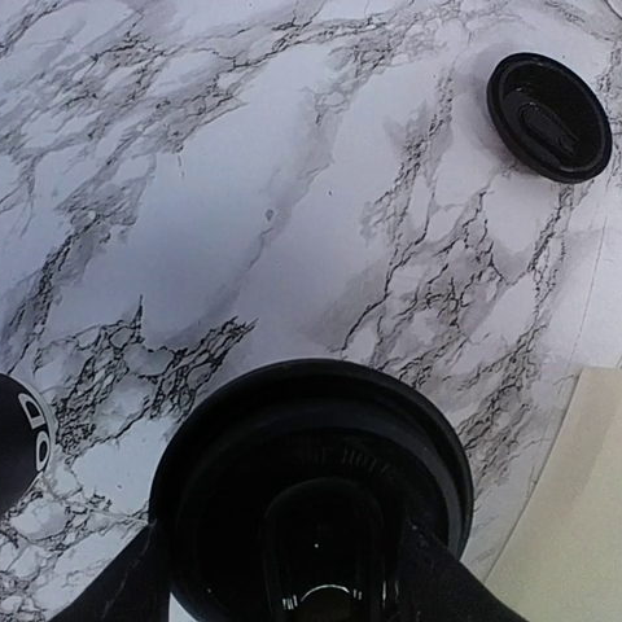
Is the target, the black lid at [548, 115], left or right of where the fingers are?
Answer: right
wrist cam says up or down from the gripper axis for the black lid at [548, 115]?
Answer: up
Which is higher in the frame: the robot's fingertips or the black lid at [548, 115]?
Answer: the black lid at [548, 115]
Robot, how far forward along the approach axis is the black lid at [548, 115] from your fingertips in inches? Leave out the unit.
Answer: 7.7
